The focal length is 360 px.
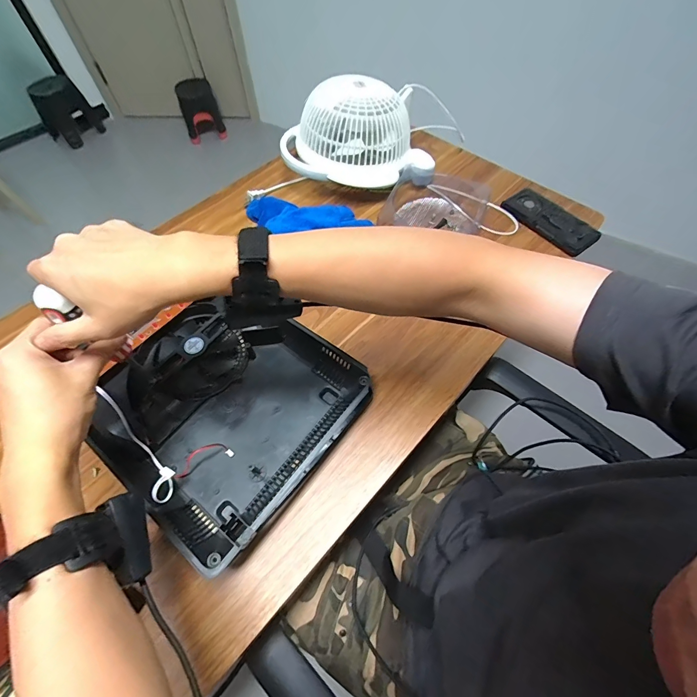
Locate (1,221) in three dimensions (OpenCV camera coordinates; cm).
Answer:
(-172.6, -62.9, 178.2)

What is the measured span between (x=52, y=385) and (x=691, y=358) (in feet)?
1.49

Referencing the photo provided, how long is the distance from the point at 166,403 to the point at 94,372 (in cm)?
14.5

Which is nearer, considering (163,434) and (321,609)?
(163,434)

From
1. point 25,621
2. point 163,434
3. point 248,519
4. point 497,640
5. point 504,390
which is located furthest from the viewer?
point 504,390

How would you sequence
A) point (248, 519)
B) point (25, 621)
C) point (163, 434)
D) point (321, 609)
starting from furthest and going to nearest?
point (321, 609)
point (163, 434)
point (248, 519)
point (25, 621)

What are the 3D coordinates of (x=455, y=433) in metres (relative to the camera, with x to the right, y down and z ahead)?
(0.187, 0.148, 0.627)

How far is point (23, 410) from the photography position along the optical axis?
271 millimetres

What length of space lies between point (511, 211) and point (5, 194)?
2.23m

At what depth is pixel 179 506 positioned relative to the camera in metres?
0.40

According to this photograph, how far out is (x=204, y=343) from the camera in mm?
482

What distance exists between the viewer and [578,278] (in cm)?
26.4

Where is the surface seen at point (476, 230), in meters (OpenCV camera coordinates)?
(0.234, -0.216, 0.658)

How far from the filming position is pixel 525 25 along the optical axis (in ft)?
1.59

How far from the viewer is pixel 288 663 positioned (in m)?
0.42

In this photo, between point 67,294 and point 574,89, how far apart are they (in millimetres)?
721

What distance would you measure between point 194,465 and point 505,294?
392 mm

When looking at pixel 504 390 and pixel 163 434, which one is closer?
pixel 163 434

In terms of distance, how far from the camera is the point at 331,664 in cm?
50.3

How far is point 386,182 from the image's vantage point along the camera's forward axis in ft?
2.18

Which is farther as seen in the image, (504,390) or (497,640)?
(504,390)

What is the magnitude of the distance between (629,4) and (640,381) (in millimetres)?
318

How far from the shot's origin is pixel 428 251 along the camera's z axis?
0.28 meters
